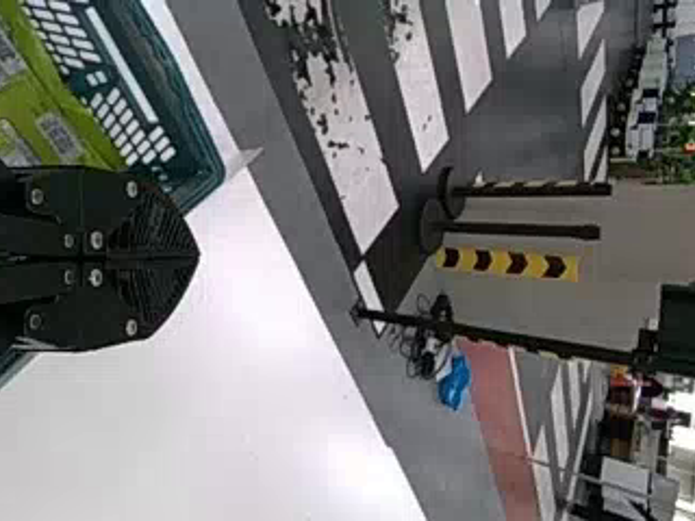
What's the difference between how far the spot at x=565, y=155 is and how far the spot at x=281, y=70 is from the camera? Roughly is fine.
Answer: About 3.9 m.
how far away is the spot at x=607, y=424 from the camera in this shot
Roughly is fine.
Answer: About 10.1 m.
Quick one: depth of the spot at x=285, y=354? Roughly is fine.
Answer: About 0.7 m.
